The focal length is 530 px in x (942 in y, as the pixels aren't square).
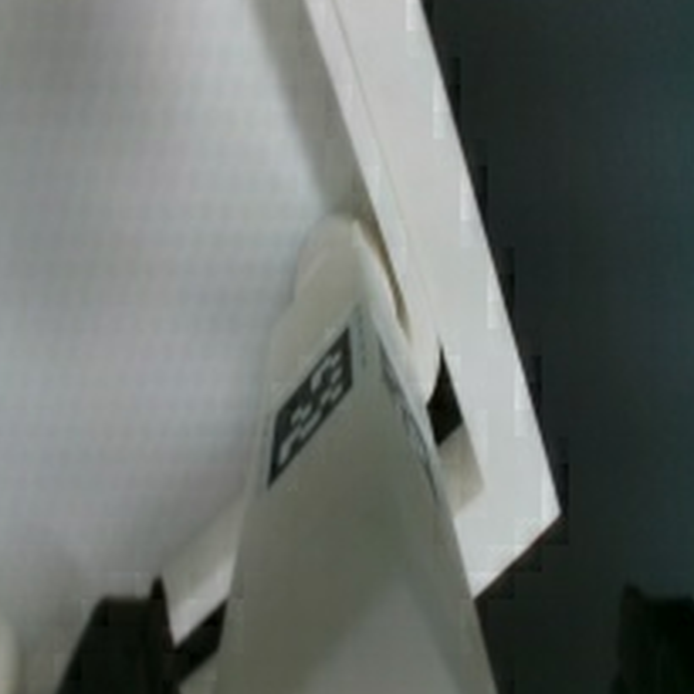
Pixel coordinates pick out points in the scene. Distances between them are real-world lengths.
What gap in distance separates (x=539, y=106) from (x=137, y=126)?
13.7 cm

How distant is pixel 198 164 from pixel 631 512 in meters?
0.19

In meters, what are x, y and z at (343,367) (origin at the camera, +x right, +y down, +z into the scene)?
(-0.001, 0.002, 0.109)

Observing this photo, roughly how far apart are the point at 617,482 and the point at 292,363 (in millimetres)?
150

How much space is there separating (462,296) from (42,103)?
14.0 centimetres

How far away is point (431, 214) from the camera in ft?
0.53

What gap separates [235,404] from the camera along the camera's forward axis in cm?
19.9

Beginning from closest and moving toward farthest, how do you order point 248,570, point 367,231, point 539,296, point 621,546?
point 248,570 → point 367,231 → point 539,296 → point 621,546

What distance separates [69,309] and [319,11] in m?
0.11

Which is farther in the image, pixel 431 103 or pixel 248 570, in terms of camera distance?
pixel 431 103

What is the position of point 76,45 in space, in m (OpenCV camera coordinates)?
(-0.086, -0.054, 0.173)

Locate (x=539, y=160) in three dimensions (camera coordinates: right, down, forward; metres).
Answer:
(0.068, -0.037, 0.189)

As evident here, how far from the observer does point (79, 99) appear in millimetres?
177

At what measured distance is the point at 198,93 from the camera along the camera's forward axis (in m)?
0.18

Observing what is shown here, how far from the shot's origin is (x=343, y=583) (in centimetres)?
6.8

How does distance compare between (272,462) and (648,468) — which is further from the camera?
(648,468)

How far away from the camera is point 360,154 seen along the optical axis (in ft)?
0.52

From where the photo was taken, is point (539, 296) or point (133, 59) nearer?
point (133, 59)

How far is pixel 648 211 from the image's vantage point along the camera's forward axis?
194 millimetres

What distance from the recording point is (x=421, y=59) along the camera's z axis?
0.500ft

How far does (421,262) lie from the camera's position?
165 millimetres

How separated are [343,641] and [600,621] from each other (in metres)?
0.20

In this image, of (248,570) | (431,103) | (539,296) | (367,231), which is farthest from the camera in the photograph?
(539,296)
